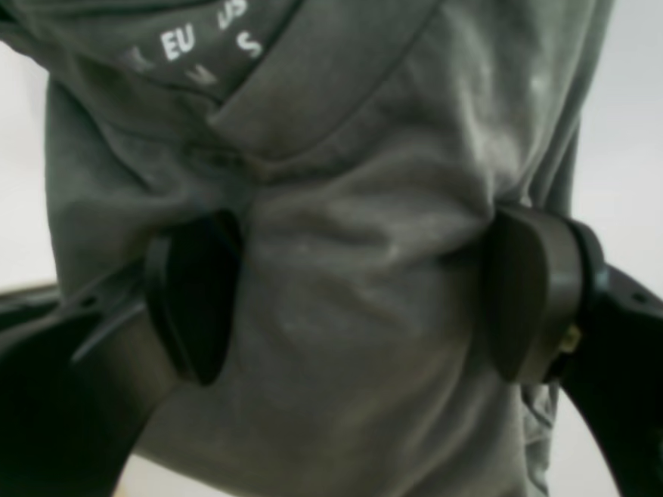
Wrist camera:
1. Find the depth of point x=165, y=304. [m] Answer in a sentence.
The camera is separated from point x=165, y=304 by 0.078 meters.
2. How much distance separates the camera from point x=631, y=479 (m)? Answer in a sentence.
The distance between the lens and point x=631, y=479 is 0.061 meters.
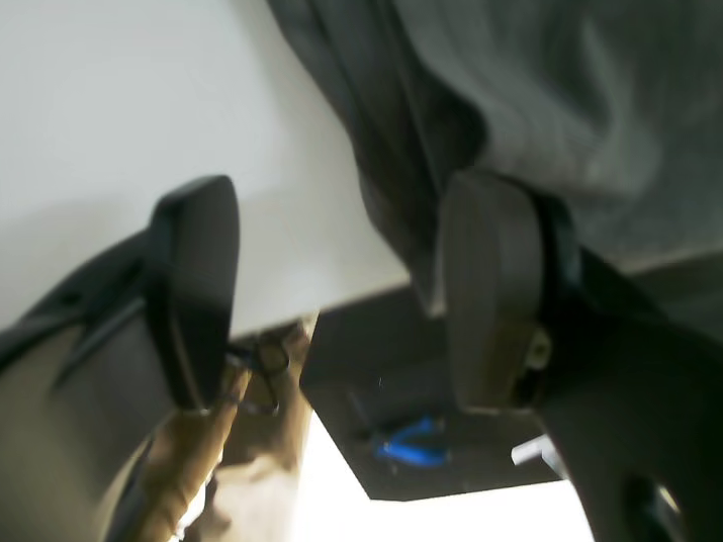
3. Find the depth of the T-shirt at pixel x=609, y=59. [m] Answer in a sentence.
The camera is separated from the T-shirt at pixel x=609, y=59 by 0.133 meters.
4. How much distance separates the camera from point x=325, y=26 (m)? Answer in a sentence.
The distance between the lens and point x=325, y=26 is 0.135 meters.
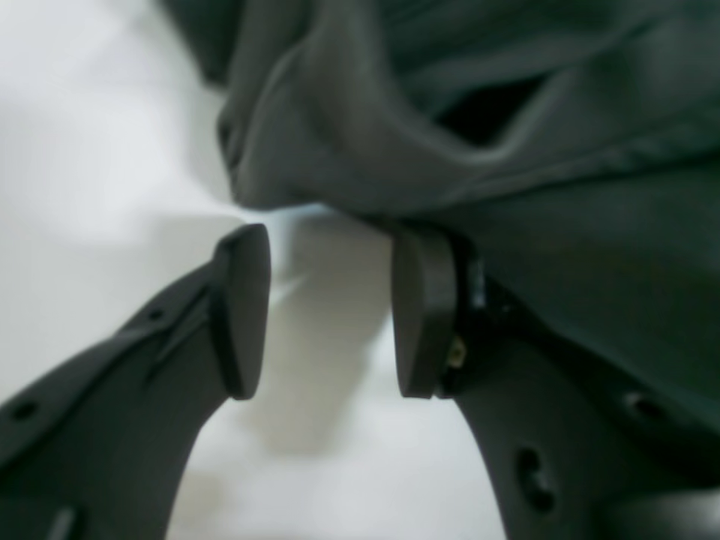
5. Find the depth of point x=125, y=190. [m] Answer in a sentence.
The camera is separated from point x=125, y=190 by 0.114 meters.
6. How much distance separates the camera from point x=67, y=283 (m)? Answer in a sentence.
The distance between the lens and point x=67, y=283 is 0.116 meters.
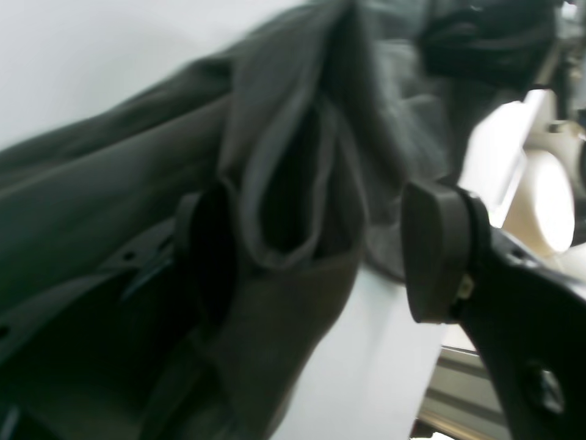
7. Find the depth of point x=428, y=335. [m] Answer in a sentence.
The camera is separated from point x=428, y=335 by 0.243 meters.
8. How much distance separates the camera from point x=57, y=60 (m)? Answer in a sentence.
The distance between the lens and point x=57, y=60 is 0.136 meters.
